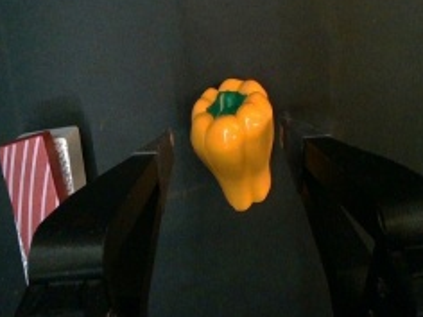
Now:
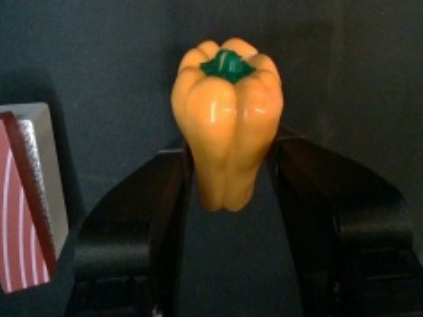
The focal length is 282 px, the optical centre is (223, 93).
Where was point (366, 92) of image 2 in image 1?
[366, 94]
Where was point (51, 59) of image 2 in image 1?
[80, 87]
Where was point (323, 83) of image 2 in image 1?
[325, 88]
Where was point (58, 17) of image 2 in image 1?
[86, 49]
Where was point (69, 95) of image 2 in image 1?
[95, 118]
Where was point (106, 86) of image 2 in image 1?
[128, 107]
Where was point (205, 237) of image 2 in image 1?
[223, 248]
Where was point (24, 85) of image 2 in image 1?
[57, 111]
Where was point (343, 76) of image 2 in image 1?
[342, 80]
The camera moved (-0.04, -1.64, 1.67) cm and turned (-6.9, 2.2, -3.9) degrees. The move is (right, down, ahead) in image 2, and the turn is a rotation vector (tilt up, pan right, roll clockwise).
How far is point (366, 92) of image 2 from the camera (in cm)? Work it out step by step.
Match in image 1: (366, 94)
Lens distortion: small
With the camera's turn undone = (366, 94) rotated by (6.9, -2.2, 3.9) degrees = (354, 69)
Shift in y = 69 − 92 = -23 px
Pixels from centre = 69 − 93 = -24 px
Depth = (focal length × move down − pixels from centre × move ahead) ÷ shift = (282 × (-1.64) − (-24) × 1.67) ÷ (-23) = (-462.48 − (-40.08)) ÷ (-23) = -422.4 ÷ (-23) = 18.4 cm
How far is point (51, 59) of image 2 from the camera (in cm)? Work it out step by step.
Match in image 1: (80, 87)
Lens distortion: small, but non-square pixels can throw off triangulation
Depth by eye ≈ 15.7 cm
